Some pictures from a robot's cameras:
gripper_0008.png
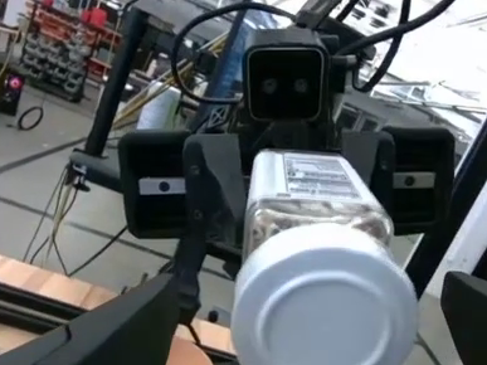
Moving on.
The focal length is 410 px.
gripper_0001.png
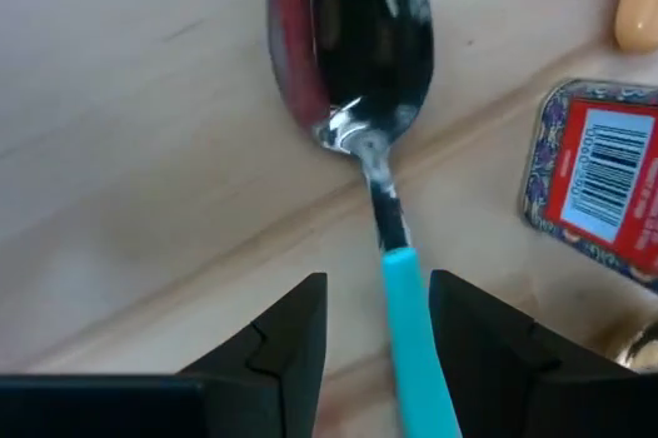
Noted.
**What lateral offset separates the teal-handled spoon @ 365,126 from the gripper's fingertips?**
Left 0.5 cm.

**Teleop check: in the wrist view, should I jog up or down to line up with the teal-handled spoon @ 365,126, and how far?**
Up 4.2 cm.

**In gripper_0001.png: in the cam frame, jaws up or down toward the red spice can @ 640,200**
Up.

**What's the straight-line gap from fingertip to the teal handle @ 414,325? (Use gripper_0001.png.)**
1.8 cm.

